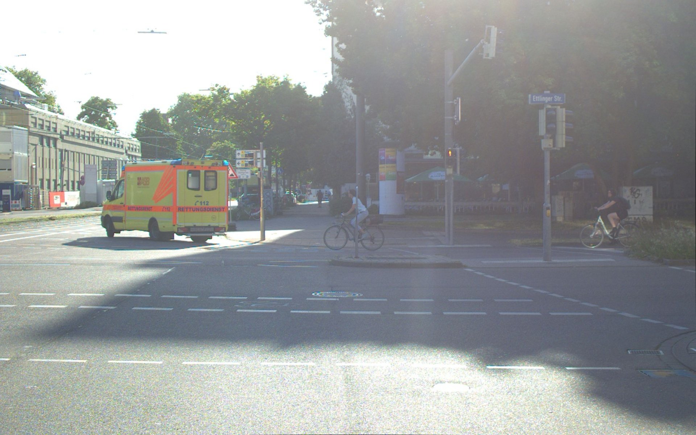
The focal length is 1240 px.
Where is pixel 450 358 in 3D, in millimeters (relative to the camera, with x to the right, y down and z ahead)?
(1019, 1409, 12091)

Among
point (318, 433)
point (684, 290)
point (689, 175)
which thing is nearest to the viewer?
point (318, 433)

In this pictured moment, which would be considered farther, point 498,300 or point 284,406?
point 498,300

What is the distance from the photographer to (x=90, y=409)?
9.01 metres

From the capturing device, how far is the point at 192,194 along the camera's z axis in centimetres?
4088

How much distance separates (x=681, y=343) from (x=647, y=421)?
16.2ft

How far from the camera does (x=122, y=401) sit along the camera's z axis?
9448 mm

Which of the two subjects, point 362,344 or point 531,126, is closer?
point 362,344

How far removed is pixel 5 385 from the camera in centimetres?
988

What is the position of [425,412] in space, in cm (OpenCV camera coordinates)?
(58, 146, 917)

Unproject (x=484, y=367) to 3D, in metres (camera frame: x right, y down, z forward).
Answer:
(1.29, 1.42, 11.57)

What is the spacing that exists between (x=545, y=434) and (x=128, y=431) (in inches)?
109

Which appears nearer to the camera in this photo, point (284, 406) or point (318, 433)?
point (318, 433)

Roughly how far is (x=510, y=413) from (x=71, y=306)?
8.88m

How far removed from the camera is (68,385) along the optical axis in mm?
10106

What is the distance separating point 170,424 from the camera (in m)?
8.52

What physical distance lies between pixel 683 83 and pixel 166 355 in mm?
33340

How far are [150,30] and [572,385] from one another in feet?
155

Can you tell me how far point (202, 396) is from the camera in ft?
31.6

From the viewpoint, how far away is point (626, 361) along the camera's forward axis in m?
12.1

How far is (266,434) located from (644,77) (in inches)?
1423

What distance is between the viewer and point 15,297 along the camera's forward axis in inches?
704

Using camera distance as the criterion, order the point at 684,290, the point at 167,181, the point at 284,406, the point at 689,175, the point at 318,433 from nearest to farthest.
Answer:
the point at 318,433
the point at 284,406
the point at 684,290
the point at 167,181
the point at 689,175
